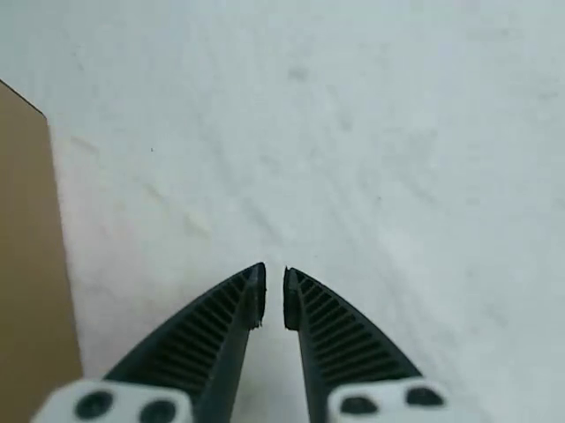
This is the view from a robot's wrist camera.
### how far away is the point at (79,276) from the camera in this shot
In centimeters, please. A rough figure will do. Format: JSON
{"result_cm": 21}

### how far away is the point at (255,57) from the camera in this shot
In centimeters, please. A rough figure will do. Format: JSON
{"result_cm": 24}

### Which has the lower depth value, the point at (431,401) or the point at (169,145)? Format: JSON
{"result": "point at (431,401)"}

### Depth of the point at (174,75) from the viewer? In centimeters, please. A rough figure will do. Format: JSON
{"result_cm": 24}

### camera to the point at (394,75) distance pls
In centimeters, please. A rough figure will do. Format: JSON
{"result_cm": 23}

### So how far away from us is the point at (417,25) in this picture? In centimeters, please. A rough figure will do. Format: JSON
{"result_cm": 24}

